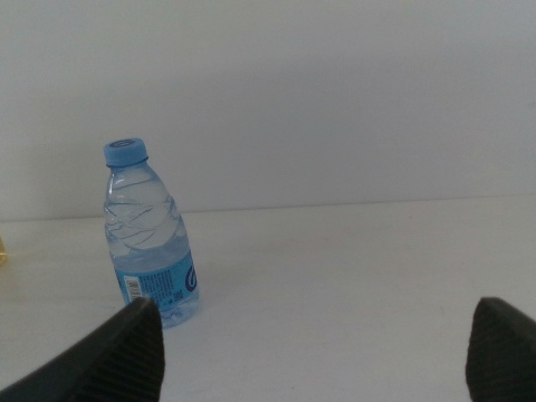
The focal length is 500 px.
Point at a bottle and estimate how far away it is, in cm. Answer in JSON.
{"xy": [146, 233], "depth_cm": 40.7}
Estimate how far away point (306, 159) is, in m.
0.628
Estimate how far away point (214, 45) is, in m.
0.580
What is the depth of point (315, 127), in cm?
60.9
